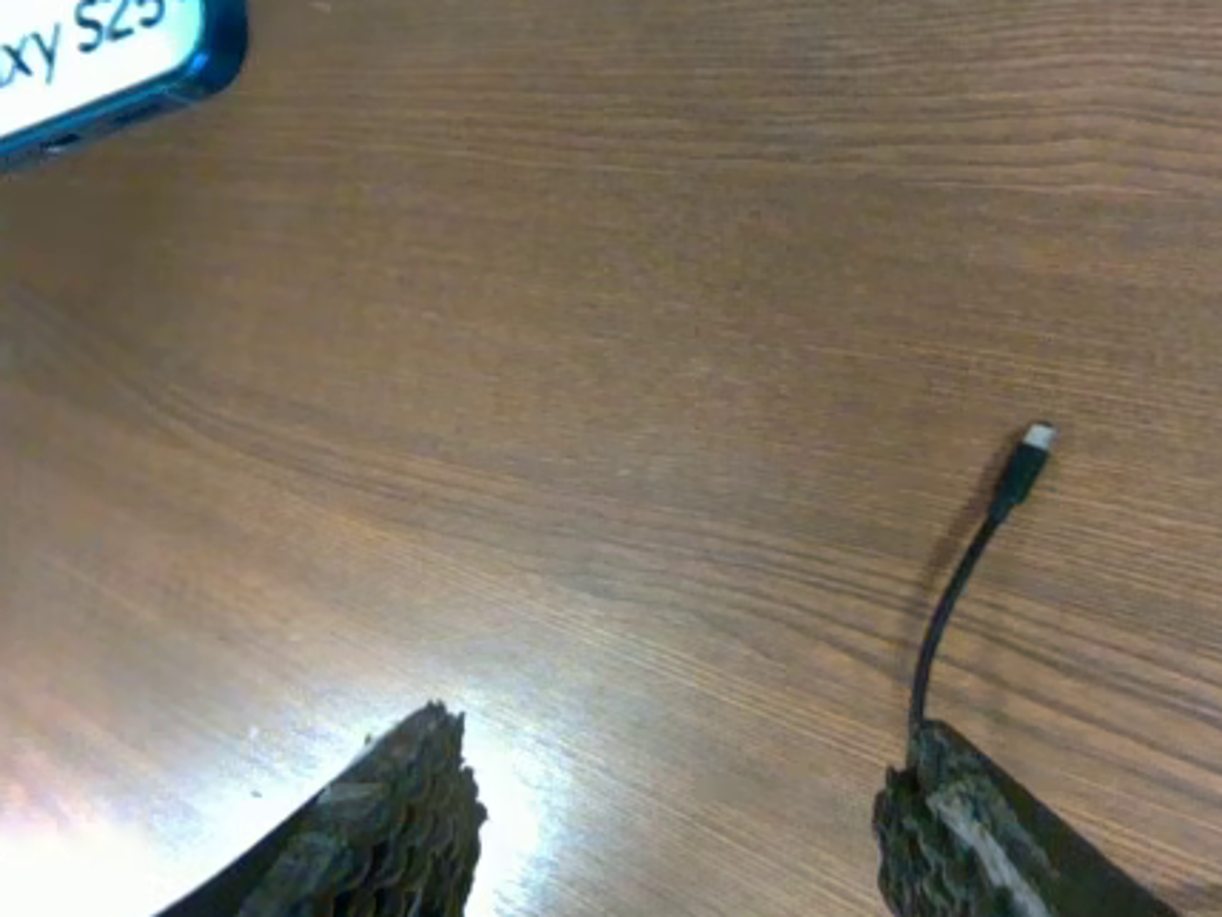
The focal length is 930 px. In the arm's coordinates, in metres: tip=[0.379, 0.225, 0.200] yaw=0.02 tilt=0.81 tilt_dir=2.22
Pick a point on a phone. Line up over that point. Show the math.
Phone: at (58, 15)
Spot straight below the gripper: (1061, 663)
Offset right in the picture: about -0.101 m
Offset up in the picture: about 0.106 m
Picture right, in the arm's axes = (cos(yaw), sin(yaw)) = (cos(0.02), sin(0.02)) = (1.000, 0.020)
Picture up, in the arm's axes = (-sin(yaw), cos(yaw)) = (-0.020, 1.000)
Move = offset right * picture right + offset up * picture up = -0.101 * (1.000, 0.020) + 0.106 * (-0.020, 1.000) = (-0.103, 0.104) m
New position = tip + move = (0.379, 0.225) + (-0.103, 0.104) = (0.276, 0.329) m
Length of the move = sqrt((-0.103)^2 + 0.104^2) = 0.146 m
Lined up to begin with (within 0.02 m)? 0.146 >= 0.02, so no
